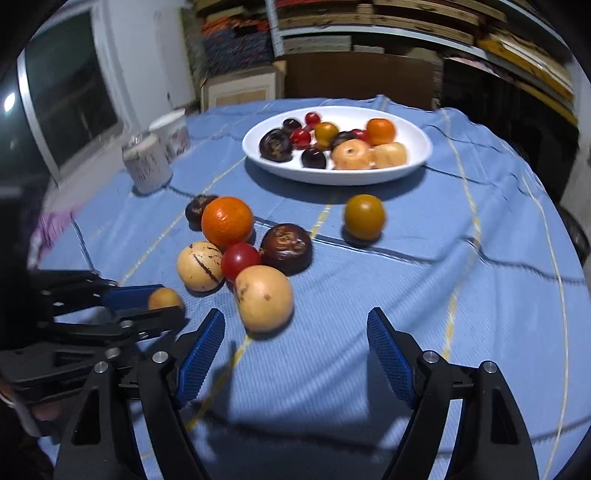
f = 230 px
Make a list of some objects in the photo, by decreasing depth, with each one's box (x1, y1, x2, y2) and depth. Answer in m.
1. red cherry tomato: [305, 112, 321, 125]; 0.327 m
2. dark brown round fruit: [282, 118, 302, 135]; 0.318 m
3. white cup: [149, 109, 191, 161]; 0.307 m
4. red cherry tomato: [290, 128, 311, 149]; 0.281 m
5. red cherry tomato: [351, 129, 371, 145]; 0.265 m
6. dark brown round fruit: [259, 129, 293, 162]; 0.259 m
7. dark brown round fruit: [331, 131, 357, 150]; 0.254 m
8. white oval plate: [242, 106, 433, 186]; 0.251 m
9. dark brown round fruit: [301, 147, 327, 169]; 0.232 m
10. pale yellow round fruit: [331, 139, 374, 170]; 0.219 m
11. pale yellow round fruit: [373, 142, 407, 169]; 0.209 m
12. dark brown round fruit: [185, 195, 218, 231]; 0.208 m
13. dark brown round fruit: [260, 223, 312, 275]; 0.166 m
14. red cherry tomato: [221, 243, 262, 283]; 0.156 m
15. pale yellow round fruit: [177, 241, 224, 292]; 0.154 m
16. pale yellow round fruit: [234, 265, 294, 333]; 0.127 m

